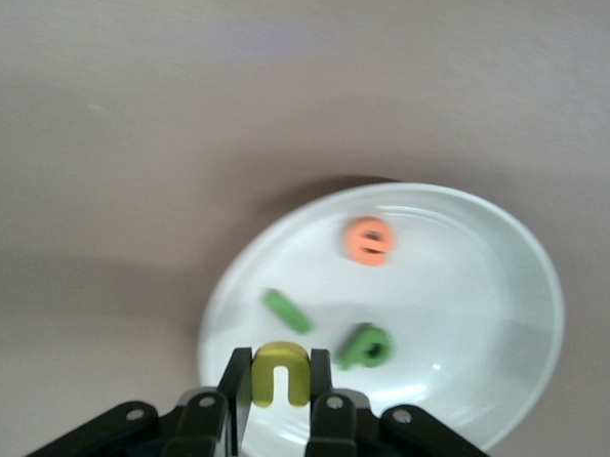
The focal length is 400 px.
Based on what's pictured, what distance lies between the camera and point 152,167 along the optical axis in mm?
199

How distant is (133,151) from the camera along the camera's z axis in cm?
19.5

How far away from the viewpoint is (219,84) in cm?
18.9

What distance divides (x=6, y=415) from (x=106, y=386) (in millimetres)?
63

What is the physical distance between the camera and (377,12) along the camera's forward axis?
0.602 feet

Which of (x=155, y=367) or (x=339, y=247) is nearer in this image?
(x=339, y=247)

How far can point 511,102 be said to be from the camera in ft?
0.663

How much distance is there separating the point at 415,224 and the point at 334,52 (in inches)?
3.80

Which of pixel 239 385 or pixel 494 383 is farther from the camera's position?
pixel 494 383

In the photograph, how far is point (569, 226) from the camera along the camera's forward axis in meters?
0.228

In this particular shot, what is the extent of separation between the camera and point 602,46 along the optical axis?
0.197 m

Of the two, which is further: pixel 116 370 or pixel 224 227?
pixel 116 370

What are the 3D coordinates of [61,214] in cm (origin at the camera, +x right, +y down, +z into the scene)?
(-12.5, -0.7, 20.2)

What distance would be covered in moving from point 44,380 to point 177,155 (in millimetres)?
160

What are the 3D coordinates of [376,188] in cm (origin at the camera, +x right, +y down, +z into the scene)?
(3.3, -1.9, 18.5)

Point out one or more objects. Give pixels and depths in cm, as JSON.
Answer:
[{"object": "beige plate", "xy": [513, 319], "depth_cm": 23.1}]

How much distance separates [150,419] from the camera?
0.109 metres

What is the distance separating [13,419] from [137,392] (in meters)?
0.077
